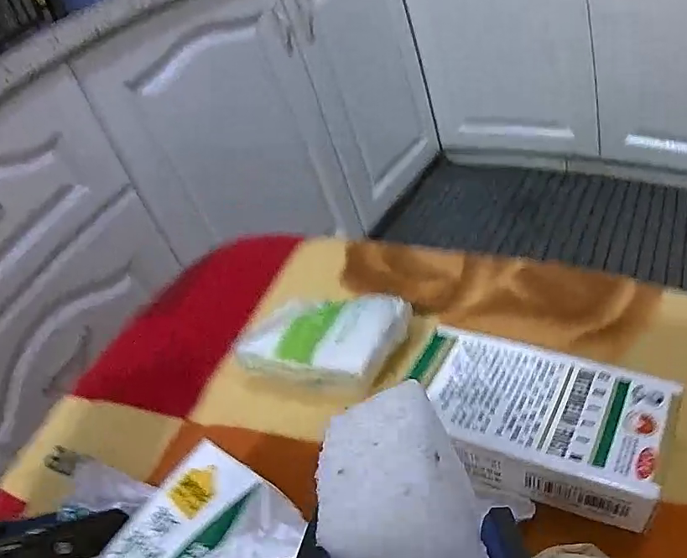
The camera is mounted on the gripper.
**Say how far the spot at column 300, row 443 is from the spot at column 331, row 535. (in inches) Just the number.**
5.2

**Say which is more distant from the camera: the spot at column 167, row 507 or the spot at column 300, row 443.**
spot at column 300, row 443

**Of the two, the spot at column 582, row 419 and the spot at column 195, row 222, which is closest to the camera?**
spot at column 582, row 419

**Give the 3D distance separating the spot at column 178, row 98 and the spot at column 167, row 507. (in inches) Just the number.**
27.6

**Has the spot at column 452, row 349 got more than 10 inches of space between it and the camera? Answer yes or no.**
No

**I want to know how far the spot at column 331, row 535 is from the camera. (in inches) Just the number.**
3.8

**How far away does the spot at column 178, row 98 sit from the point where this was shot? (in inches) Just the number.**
29.2

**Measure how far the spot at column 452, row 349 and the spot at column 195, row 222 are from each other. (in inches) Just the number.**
26.6

